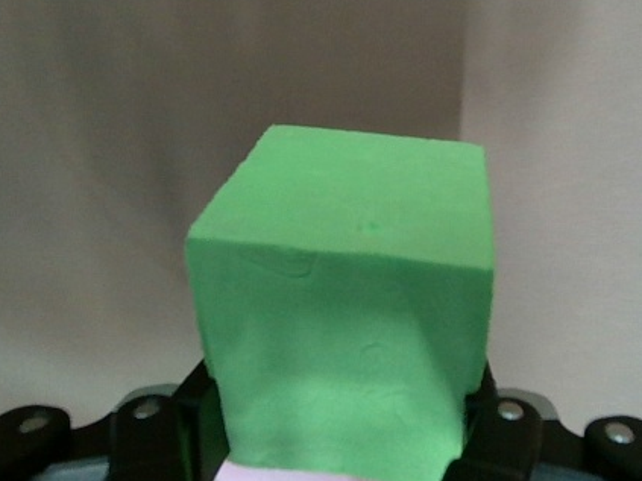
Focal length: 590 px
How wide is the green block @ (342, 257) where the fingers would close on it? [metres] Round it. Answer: 0.06 metres.
